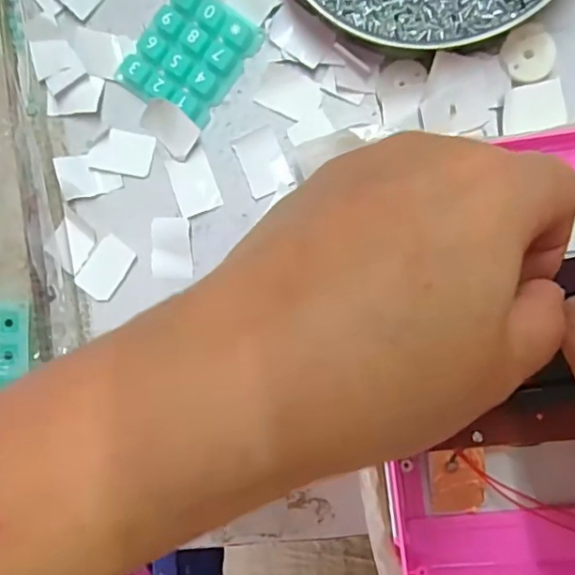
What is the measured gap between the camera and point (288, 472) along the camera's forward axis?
11.3 cm

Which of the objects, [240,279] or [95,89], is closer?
[240,279]

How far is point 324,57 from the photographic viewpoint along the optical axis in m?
0.26

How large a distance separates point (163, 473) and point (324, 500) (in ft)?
0.57

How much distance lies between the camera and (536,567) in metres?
0.22

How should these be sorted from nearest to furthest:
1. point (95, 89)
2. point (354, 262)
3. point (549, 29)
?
point (354, 262) → point (549, 29) → point (95, 89)

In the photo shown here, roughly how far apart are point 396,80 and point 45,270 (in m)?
0.18

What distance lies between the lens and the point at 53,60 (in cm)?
27.3

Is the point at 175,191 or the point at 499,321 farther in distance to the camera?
the point at 175,191

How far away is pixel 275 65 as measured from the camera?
26.1cm

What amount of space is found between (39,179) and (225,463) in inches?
8.58

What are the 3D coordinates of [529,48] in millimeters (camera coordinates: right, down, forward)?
(104, -103, 243)

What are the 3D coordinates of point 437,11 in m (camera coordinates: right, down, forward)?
(0.064, -0.118, 0.240)

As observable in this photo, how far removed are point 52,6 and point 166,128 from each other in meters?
0.08

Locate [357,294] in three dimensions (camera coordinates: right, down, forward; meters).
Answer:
(0.014, 0.001, 0.115)

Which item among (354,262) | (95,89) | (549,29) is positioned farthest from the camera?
(95,89)

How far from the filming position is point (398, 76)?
25.1 centimetres

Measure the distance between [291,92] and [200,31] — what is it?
0.165 feet

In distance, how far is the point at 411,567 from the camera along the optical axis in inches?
8.42

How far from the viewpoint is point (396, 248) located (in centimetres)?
11.9

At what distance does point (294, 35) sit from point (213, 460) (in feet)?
0.69

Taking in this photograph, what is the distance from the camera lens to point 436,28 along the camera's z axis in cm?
23.9

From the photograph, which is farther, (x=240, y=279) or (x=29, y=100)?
(x=29, y=100)
